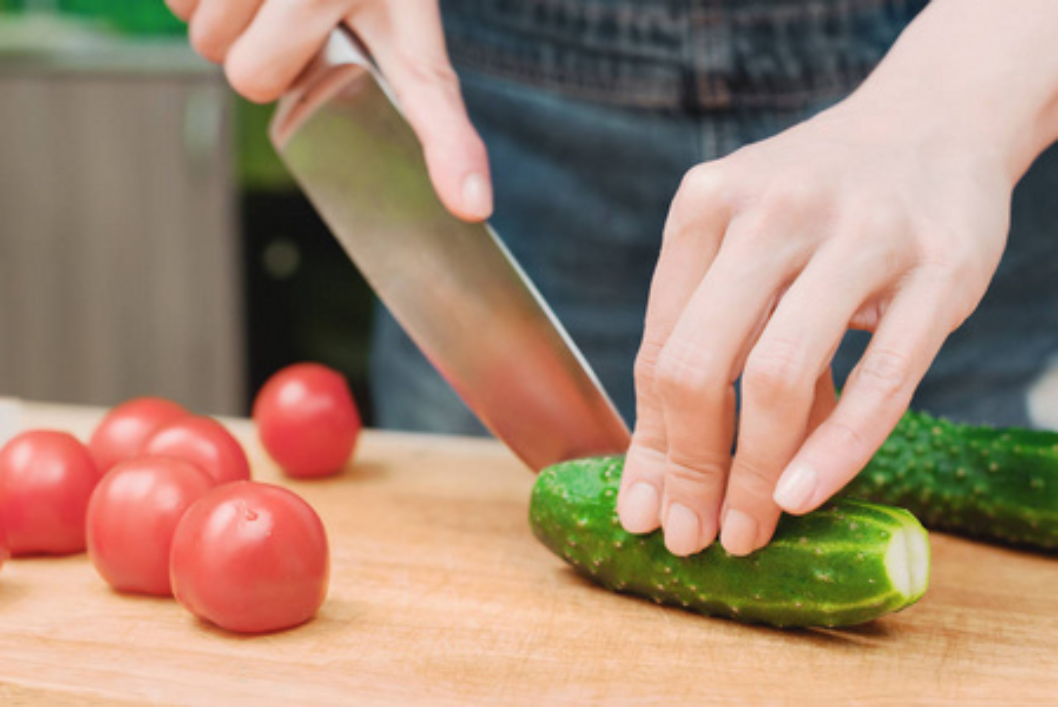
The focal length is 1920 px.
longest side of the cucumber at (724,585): 5in
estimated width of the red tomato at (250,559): 2in
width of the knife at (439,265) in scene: 2in
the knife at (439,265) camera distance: 27in
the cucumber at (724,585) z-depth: 23in
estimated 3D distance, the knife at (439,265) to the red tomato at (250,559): 6in
